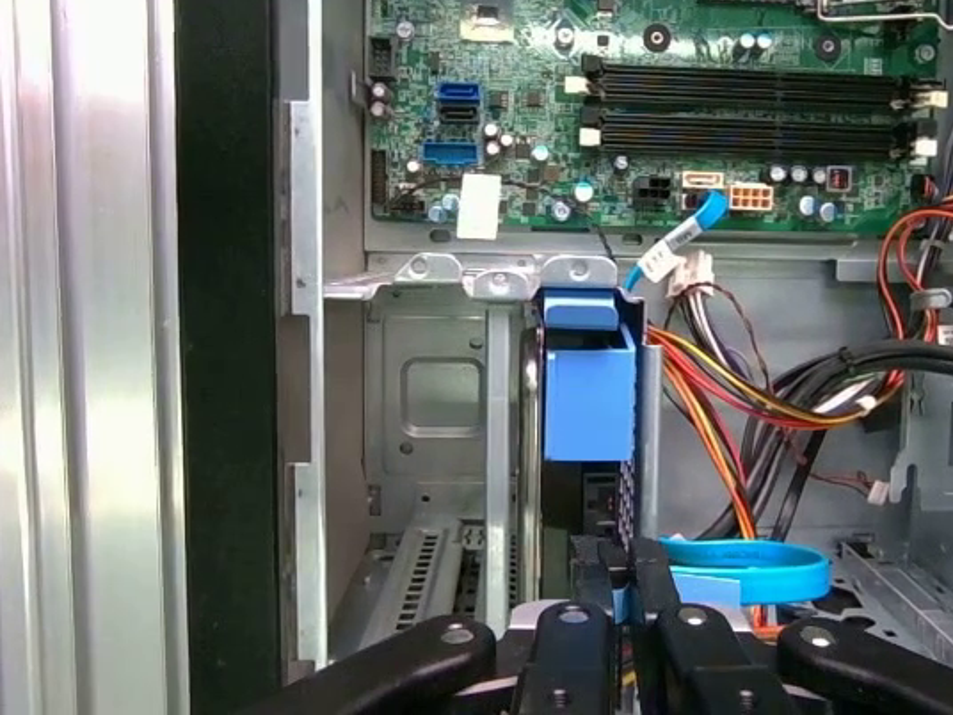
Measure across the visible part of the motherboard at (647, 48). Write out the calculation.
True size ≈ 24.6 cm
Edges: (368, 48), (937, 48)
Apparent size = 937 - 368 = 569 px
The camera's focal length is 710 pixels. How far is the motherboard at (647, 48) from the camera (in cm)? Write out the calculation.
Depth = focal length × true size / apparent size = 710 × 24.6 / 569 = 30.7 cm
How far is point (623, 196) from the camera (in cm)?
30.4
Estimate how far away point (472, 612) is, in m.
0.243
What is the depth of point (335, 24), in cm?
24.9
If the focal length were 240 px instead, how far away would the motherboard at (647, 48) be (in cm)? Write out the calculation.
Depth = focal length × true size / apparent size = 240 × 24.6 / 569 = 10.4 cm
